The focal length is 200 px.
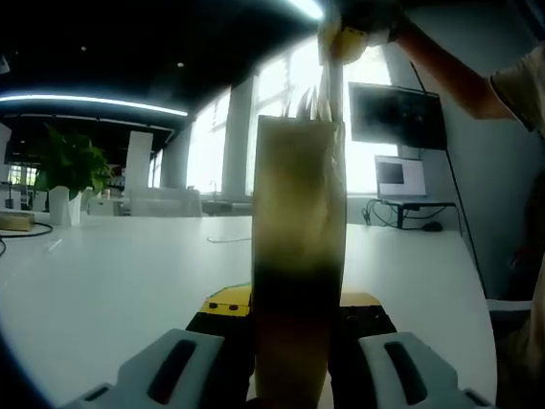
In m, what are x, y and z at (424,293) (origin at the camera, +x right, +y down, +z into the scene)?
(0.205, 0.124, 0.199)

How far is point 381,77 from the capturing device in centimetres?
134.6

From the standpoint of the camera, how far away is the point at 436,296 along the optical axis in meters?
0.182

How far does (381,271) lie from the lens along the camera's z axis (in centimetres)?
30.8

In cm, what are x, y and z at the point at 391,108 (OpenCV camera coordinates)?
(70.1, -57.4, 96.2)

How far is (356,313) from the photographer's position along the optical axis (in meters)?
0.076

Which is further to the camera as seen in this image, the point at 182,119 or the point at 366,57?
the point at 182,119

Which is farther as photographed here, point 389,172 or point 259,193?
point 389,172

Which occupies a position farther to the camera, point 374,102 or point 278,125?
point 374,102

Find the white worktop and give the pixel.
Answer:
[97,284]

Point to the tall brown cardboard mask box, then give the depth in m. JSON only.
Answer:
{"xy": [298, 264], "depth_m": 0.076}

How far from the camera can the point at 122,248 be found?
1.132 ft

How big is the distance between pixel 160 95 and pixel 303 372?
4.706 metres

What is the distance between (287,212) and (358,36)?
17.4 cm

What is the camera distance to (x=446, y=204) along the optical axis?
72.5 cm

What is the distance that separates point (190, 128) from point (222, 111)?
1478mm

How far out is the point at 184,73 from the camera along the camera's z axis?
283.6 cm

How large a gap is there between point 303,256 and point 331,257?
1.2 cm

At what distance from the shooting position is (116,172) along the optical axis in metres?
4.715
